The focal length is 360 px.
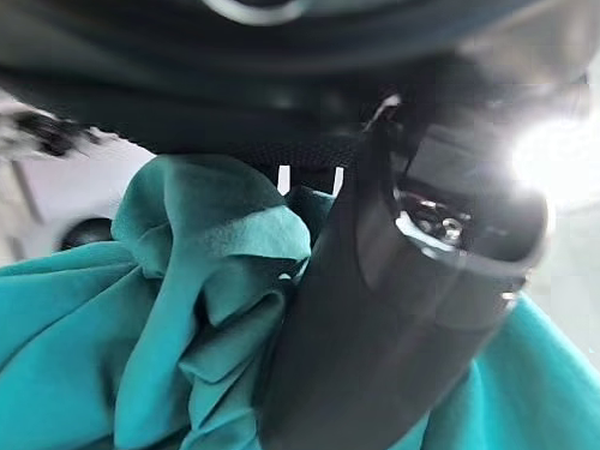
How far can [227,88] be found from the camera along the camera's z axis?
2.39 inches

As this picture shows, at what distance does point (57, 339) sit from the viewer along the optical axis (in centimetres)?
8.3

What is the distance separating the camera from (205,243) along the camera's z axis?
2.88 inches

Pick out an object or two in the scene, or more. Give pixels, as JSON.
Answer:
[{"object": "bunched teal garment", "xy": [138, 327]}]

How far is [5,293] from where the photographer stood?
0.088 meters

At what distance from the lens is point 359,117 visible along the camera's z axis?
67mm

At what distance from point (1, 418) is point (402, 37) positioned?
106mm

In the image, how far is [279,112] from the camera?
6.6 centimetres

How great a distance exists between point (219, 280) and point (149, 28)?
45 mm

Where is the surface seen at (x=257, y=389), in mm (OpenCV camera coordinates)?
(-9, 36, 79)

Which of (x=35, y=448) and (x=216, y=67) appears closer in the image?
(x=216, y=67)

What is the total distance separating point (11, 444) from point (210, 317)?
0.053m

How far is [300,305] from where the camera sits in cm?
7.6

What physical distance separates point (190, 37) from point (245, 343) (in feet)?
0.186

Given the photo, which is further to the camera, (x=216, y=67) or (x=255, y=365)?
(x=255, y=365)

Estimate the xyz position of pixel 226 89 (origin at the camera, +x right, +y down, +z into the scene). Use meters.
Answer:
(-0.012, -0.023, 0.061)

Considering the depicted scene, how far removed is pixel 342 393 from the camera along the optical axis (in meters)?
0.072
